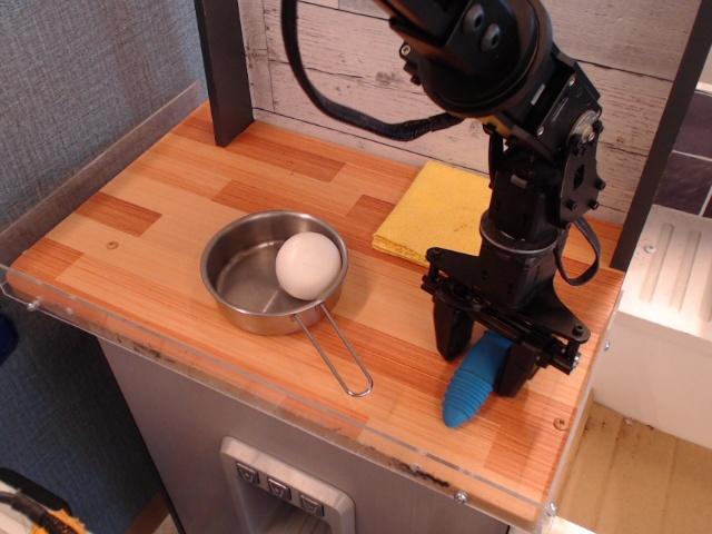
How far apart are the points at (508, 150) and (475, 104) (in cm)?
10.6
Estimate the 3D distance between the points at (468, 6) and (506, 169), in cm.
13.0
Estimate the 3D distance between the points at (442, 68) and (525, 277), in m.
0.14
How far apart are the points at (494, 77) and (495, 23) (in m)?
0.02
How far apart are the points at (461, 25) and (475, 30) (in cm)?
0.6
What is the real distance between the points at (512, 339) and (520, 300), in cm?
3.4
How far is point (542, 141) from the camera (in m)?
0.28
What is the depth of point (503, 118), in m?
0.26
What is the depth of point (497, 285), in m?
0.36
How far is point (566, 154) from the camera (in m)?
0.29
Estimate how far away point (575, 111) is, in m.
0.28
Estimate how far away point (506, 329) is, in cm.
38.5
